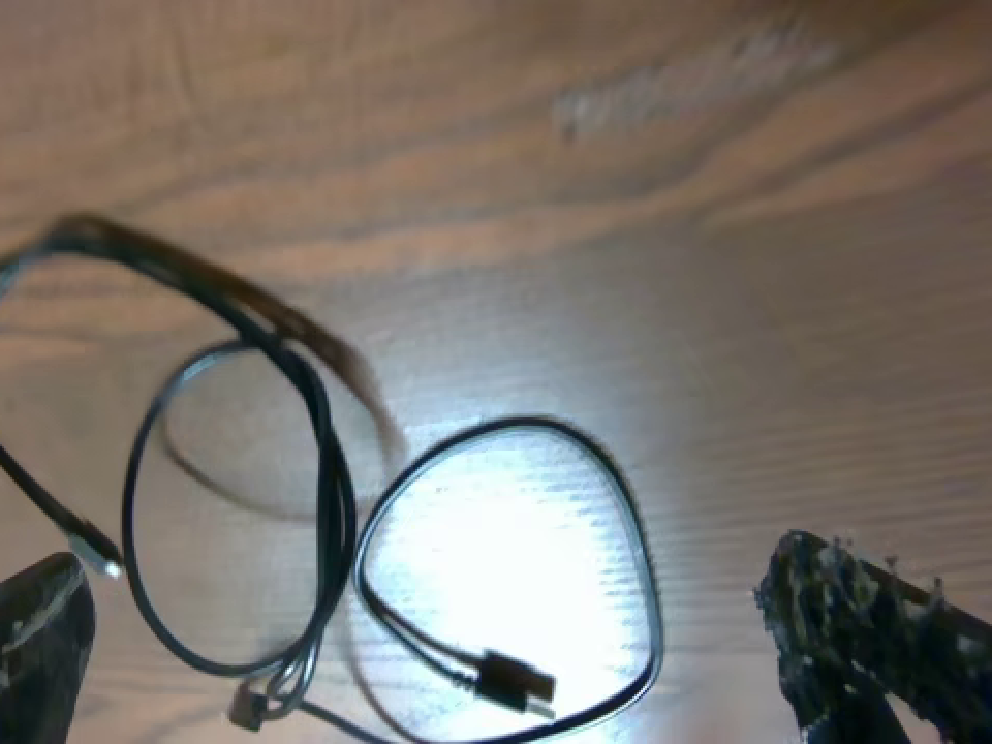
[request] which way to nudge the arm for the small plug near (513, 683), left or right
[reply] right
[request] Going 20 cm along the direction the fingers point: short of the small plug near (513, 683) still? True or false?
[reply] False.
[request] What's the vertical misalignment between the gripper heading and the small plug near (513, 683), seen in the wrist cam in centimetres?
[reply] 16.6 down
